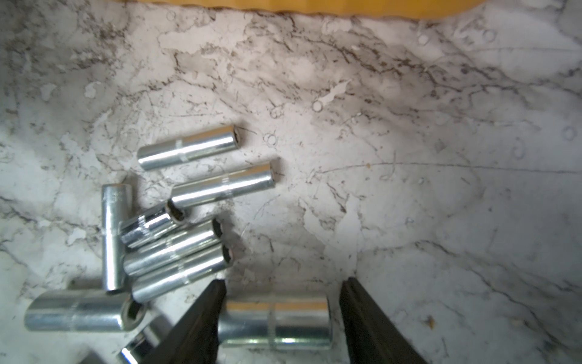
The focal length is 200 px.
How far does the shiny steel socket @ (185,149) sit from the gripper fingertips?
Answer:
0.080 m
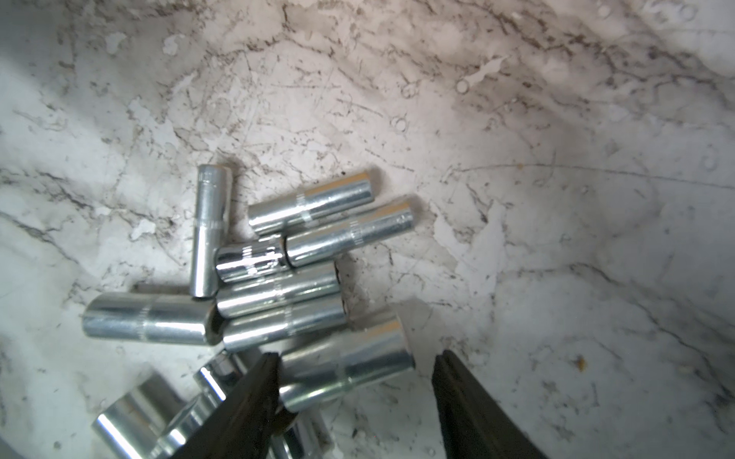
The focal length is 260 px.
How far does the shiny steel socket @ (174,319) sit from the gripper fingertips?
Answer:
0.070 m
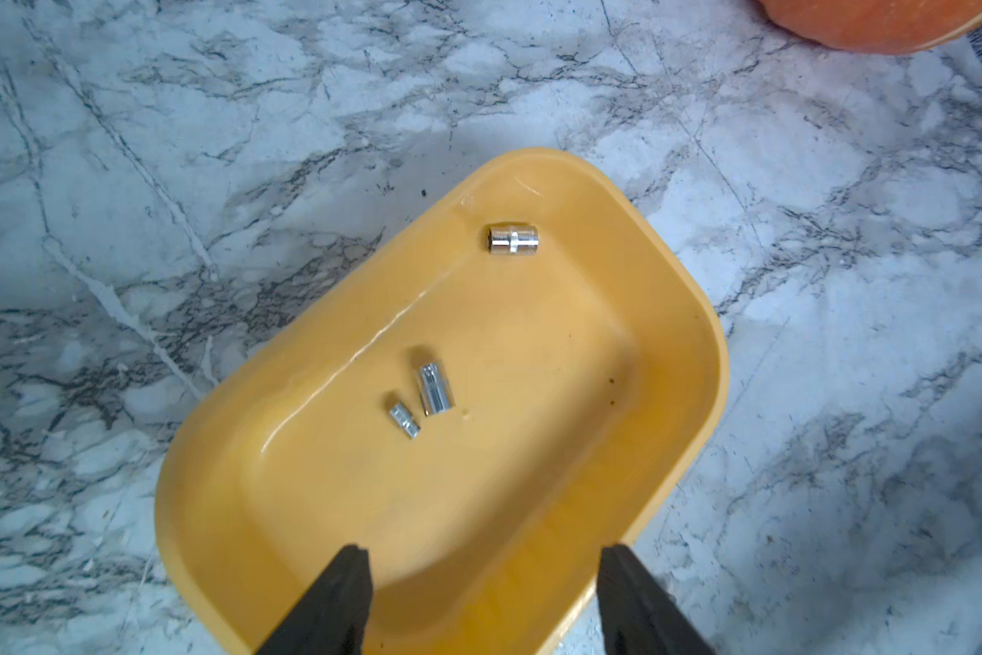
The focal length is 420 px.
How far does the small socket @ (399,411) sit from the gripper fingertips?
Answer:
0.131 m
